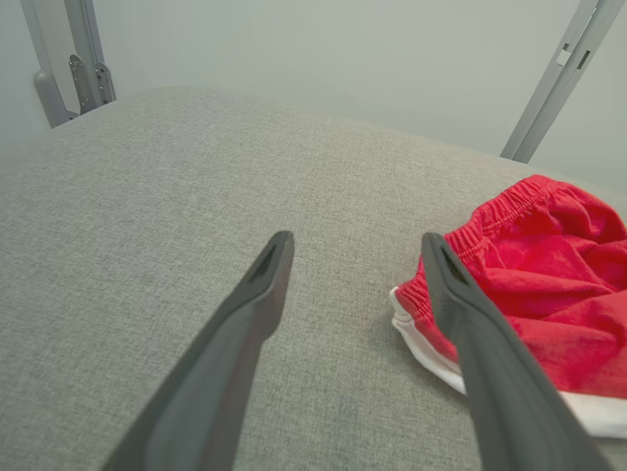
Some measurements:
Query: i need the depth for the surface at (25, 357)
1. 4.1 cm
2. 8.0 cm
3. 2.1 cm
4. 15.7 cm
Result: 4.
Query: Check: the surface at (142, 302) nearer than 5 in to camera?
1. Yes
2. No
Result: 2.
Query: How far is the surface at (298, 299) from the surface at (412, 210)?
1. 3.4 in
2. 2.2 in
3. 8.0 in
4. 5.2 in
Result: 4.
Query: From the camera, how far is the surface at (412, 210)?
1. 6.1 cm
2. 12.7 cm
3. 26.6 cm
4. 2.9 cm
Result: 3.
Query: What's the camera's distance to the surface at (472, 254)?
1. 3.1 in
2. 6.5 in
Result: 2.
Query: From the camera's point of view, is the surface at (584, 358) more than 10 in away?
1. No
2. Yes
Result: 1.
